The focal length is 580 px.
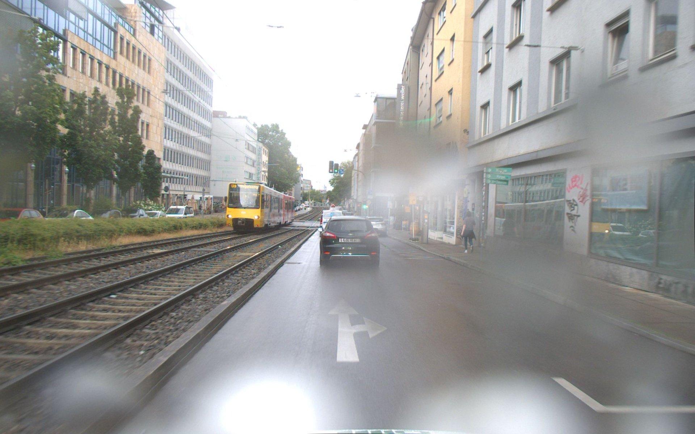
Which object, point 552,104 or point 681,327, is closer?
point 681,327

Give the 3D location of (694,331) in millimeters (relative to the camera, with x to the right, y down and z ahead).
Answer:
(4519, 1490, 7748)

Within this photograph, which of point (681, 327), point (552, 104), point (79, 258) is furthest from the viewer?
point (552, 104)

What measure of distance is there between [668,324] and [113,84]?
52597 mm

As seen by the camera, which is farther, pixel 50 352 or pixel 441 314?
pixel 441 314

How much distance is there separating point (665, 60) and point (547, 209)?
7382mm

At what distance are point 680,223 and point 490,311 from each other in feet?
13.7

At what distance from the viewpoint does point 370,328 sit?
8141 millimetres

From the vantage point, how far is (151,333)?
7572 mm

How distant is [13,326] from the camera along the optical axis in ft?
24.1

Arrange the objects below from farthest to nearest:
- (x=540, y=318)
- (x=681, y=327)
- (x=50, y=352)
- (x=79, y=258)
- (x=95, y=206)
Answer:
(x=95, y=206) → (x=79, y=258) → (x=540, y=318) → (x=681, y=327) → (x=50, y=352)

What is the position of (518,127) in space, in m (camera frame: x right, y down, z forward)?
(5.87, -2.90, 20.73)

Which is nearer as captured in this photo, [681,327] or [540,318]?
[681,327]

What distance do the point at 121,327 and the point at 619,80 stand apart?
1105cm

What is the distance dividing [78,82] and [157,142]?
68.8 feet

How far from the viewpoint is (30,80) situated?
1202 inches

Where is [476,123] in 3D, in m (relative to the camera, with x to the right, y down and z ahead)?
(5.77, -4.03, 27.45)

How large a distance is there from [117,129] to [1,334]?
42.3 m

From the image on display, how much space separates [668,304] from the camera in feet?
32.8

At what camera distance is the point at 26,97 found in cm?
3078

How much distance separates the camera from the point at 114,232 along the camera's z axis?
2275 cm

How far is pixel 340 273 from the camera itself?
15.7 metres

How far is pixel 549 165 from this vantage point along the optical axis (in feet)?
57.1
